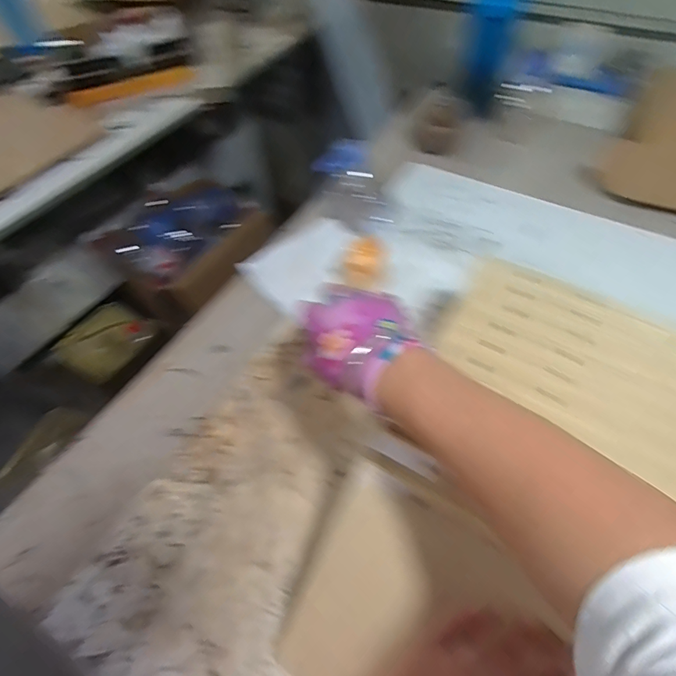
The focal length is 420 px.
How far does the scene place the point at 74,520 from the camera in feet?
1.525

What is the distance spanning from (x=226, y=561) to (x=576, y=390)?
14.71 inches

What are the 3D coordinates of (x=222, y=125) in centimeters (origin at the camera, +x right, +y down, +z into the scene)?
(-37.9, -69.8, 137.9)

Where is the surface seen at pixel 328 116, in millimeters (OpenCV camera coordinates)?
(-35, -867, 1642)

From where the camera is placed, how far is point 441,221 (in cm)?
68.2

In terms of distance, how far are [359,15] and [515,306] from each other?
132.2 cm

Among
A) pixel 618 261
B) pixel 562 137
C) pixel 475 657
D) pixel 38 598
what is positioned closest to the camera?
pixel 475 657

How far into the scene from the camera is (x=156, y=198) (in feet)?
4.927

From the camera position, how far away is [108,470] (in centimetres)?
49.3

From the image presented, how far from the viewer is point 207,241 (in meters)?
1.436

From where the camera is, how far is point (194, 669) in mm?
376

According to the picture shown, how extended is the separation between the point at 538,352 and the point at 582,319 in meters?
0.065

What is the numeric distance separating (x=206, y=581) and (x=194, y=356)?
10.89 inches

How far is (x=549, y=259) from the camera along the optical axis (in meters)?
0.641

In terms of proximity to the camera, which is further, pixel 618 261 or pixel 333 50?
pixel 333 50

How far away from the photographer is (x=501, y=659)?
274 millimetres

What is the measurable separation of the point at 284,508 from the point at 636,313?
0.421m

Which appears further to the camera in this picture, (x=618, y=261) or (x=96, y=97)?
(x=96, y=97)

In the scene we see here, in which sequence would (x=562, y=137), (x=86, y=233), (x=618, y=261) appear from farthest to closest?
(x=86, y=233), (x=562, y=137), (x=618, y=261)

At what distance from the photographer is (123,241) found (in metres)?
1.349

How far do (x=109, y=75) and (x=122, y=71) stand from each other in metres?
0.035

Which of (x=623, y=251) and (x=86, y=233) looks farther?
(x=86, y=233)

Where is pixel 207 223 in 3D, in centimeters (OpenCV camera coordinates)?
(-44.3, -39.1, 143.1)
